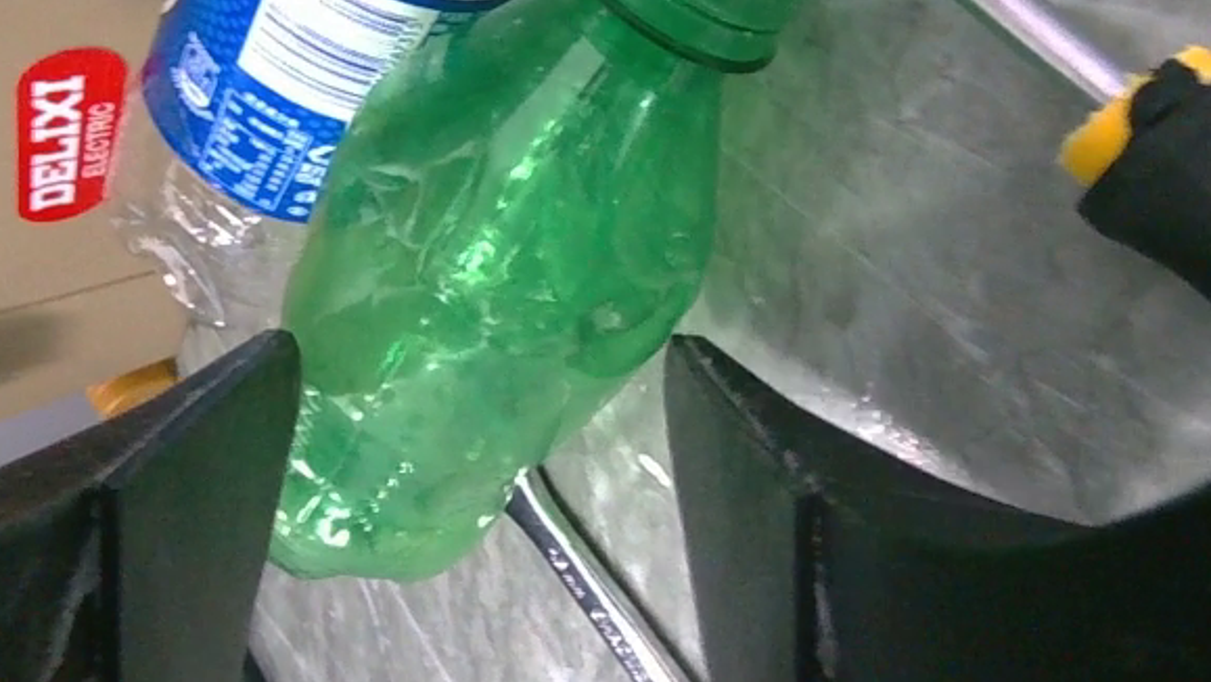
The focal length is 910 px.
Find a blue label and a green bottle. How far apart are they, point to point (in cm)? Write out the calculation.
Blue label: at (285, 28), depth ≈ 14.5 cm
Green bottle: at (494, 283), depth ≈ 11.9 cm
Offset in the image plane ≈ 5.2 cm
Depth offset = 14.5 - 11.9 = 2.6 cm
Total distance = sqrt(offset in the image plane^2 + depth offset^2) = sqrt(5.2^2 + 2.6^2) = 5.8 cm
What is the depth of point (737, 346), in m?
0.157
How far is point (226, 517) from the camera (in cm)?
11.2
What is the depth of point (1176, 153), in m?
0.083
